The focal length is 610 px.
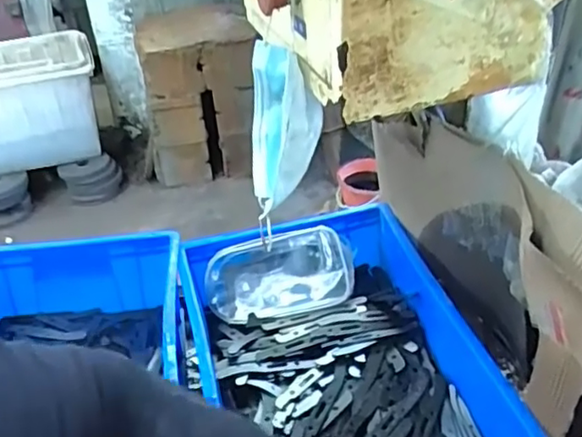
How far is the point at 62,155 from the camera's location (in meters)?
2.132

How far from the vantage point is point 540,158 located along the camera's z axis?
58.3 cm

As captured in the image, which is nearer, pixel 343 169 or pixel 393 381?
pixel 393 381

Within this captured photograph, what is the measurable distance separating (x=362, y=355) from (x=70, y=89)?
166.8 centimetres

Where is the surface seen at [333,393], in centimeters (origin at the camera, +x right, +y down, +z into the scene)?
(4.9, 20.0, 68.8)

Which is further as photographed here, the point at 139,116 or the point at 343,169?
the point at 139,116

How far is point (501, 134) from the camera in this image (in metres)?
0.574

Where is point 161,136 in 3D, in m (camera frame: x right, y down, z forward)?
(-0.465, -0.294, 2.165)

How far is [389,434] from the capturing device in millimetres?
638

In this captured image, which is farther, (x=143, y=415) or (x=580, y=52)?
(x=580, y=52)

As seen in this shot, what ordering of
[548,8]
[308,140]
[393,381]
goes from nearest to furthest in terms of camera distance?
[548,8], [308,140], [393,381]

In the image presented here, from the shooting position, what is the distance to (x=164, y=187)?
227.9cm

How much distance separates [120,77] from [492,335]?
6.135ft

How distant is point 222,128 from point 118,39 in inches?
20.39

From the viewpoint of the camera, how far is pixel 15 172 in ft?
6.916

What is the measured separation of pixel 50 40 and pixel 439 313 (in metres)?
1.938

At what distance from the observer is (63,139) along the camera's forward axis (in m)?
2.105

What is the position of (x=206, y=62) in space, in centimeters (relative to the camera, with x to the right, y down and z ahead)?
(-28.6, -52.9, 206.3)

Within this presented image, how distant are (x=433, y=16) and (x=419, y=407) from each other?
16.03 inches

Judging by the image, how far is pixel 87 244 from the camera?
0.824m

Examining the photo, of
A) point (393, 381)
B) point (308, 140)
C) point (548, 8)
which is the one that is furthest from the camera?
point (393, 381)

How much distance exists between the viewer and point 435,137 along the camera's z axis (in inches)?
26.87

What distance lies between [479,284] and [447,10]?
354mm
